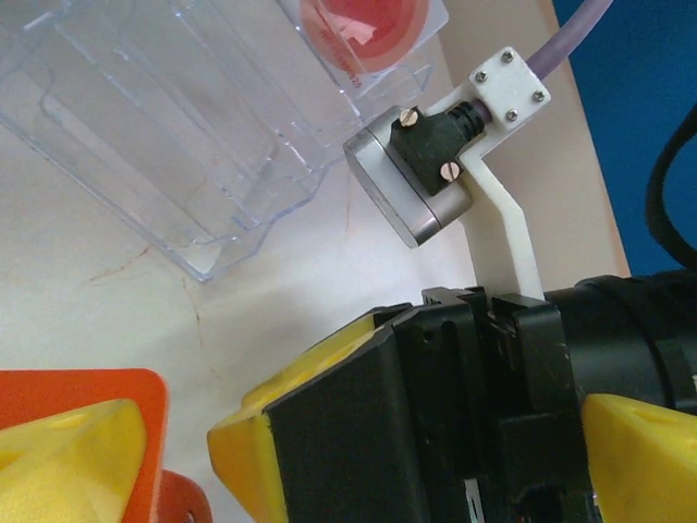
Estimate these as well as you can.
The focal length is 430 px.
Input: how about the point at (268, 125), is it farther than 51 centimeters from the camera
(1) Yes
(2) No
Output: (2)
Input: How far does the camera sit from the point at (515, 224)?
(1) 4.3 centimeters
(2) 7.2 centimeters
(3) 12.1 centimeters
Output: (3)
Input: From this vantage point, how far off is the point at (65, 448)?
(1) 3.3 centimeters
(2) 7.2 centimeters
Output: (2)
Input: Are the camera and the point at (187, 62) separated by more than 11 centimeters?
(1) Yes
(2) No
Output: (1)
Input: Need depth of the point at (614, 71) from the camera.
(1) 74.6 centimeters
(2) 51.9 centimeters
Output: (2)
